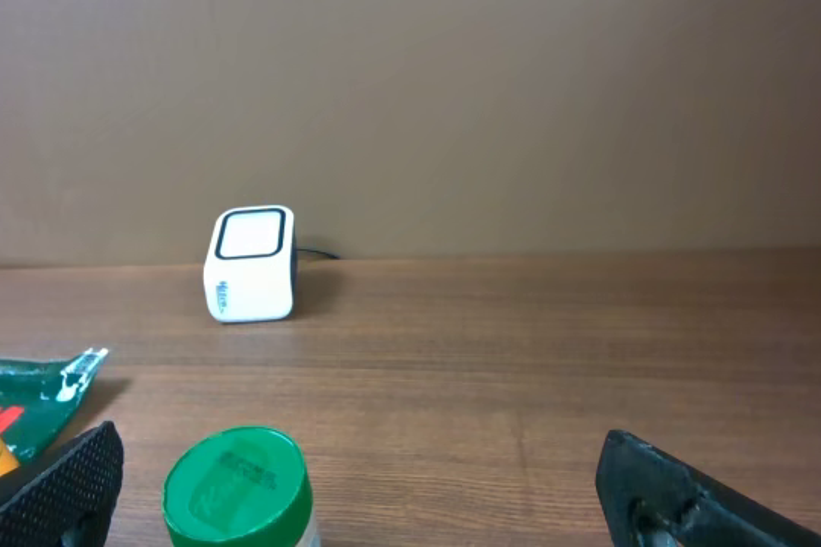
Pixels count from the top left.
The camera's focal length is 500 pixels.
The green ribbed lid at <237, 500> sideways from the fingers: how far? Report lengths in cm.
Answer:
I'd say 5.3 cm to the left.
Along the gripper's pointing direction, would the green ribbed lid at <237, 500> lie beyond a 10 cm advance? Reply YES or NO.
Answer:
NO
